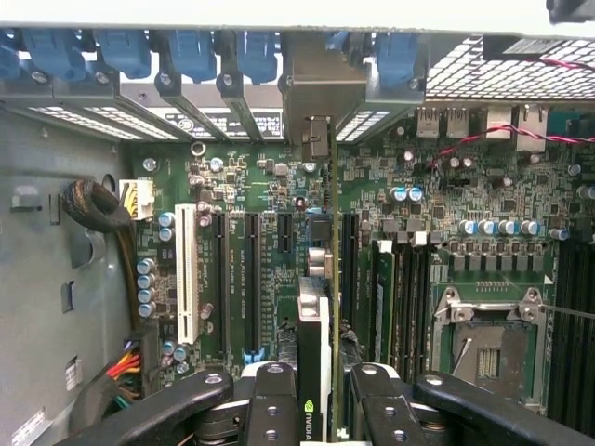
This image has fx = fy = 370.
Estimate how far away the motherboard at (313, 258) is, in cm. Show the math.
Real size: about 27.4 cm
Opposite edges: (136, 246), (556, 275)
Apparent size = sqrt((556 - 136)^2 + (275 - 246)^2) = 421 px
Depth = focal length * real size / apparent size = 370 * 27.4 / 421 = 24.1 cm
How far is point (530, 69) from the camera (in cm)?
14.7
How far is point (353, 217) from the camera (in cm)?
23.0
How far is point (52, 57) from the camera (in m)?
0.11
